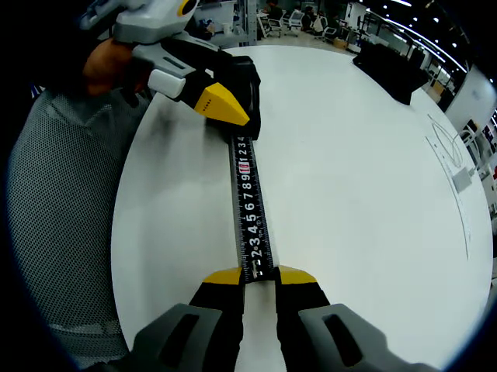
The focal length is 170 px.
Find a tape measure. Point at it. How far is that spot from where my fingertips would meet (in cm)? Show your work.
Where the fingertips would meet: pixel (259, 265), depth ≈ 12.5 cm
Tape measure: pixel (252, 236), depth ≈ 12.4 cm
Forward = object depth - fingertip depth = 12.4 - 12.5 = -0.1 cm
Right of the fingertips ≈ -0.6 cm
Down from the fingertips ≈ -2.6 cm
Distance = √(forward² + right² + down²) = √((-0.1)² + (-0.6)² + (-2.6)²) = 2.7 cm
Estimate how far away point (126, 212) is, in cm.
14.9
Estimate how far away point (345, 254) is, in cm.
12.7
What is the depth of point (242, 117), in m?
0.14
